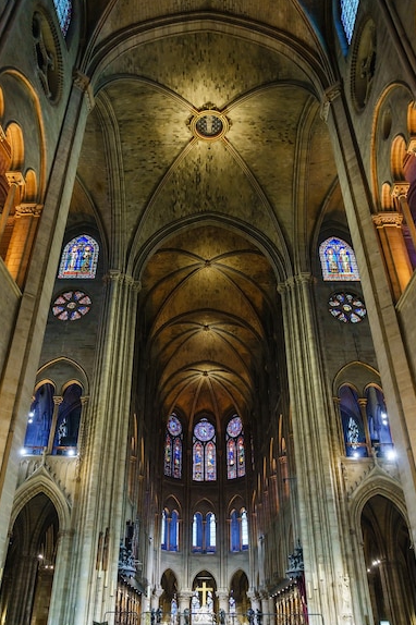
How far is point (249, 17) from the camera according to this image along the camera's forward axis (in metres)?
19.3

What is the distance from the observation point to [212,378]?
42613 millimetres

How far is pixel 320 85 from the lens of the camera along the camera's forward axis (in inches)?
672

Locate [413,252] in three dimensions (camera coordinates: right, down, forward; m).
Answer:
(7.48, -2.20, 19.03)

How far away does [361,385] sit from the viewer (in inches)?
862

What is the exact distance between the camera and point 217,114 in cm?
2306

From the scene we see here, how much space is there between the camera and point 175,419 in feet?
148

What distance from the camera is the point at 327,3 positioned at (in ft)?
56.9

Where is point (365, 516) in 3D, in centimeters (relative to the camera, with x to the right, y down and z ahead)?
(754, 979, 2491)

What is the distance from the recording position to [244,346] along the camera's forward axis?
36.5 m

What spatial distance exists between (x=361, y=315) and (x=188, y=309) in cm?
1351

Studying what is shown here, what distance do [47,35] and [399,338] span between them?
1214 centimetres

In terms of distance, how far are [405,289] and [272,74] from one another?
1361 cm

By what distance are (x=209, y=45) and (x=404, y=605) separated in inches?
1004

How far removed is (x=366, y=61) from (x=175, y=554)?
118 feet

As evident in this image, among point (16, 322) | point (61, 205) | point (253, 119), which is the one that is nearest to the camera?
point (16, 322)

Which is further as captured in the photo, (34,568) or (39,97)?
(34,568)

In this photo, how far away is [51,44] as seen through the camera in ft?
47.8

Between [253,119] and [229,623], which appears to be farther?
[229,623]

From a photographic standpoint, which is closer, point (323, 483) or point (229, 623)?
point (323, 483)

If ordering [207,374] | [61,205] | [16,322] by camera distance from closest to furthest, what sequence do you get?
[16,322] < [61,205] < [207,374]

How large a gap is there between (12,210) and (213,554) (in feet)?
111

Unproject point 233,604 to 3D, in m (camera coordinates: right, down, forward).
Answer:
(1.86, 21.24, 37.67)
